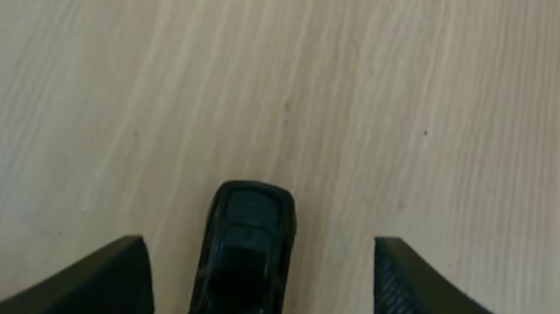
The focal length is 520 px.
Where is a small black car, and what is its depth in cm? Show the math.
Pixel: (242, 276)
Edges: (194, 289), (282, 305)
Size in pixels = sqrt((282 - 194)^2 + (305 - 289)^2) = 89 px
Physical size: about 2.7 cm
Depth = focal length * physical size / size in pixels = 520 * 2.7 / 89 = 15.8 cm
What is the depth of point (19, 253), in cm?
16.4
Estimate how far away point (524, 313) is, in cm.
18.1
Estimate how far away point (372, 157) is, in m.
0.190
